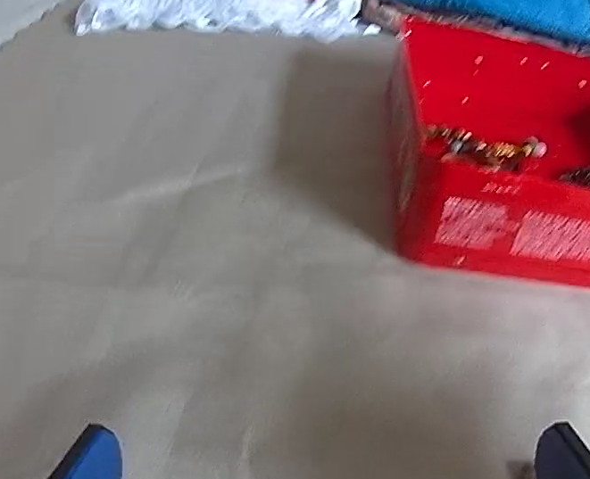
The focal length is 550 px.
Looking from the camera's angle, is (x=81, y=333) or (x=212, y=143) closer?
(x=81, y=333)

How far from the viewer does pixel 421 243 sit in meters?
0.288

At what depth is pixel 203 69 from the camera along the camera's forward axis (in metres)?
0.466

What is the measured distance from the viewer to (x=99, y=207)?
0.317 m

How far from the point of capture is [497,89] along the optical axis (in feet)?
1.489

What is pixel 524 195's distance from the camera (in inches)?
10.22

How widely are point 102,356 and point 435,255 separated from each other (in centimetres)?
18.0

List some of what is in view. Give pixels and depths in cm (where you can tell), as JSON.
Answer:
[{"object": "white lace cloth", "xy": [220, 13]}, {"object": "red box", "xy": [577, 236], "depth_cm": 27.1}]

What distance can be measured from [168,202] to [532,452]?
242 millimetres

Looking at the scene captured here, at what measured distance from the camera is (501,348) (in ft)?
0.842

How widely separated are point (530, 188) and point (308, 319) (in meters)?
0.129

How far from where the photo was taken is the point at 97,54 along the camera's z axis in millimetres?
492

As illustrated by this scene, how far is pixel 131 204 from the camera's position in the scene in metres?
0.321

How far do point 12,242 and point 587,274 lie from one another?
1.102 ft

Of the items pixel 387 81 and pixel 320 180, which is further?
pixel 387 81

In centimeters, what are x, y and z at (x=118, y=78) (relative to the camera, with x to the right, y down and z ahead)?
(-15.4, -14.2, 44.9)

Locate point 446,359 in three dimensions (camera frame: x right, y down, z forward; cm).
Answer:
(7.2, 5.7, 25.0)

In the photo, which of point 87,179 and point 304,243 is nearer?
point 304,243
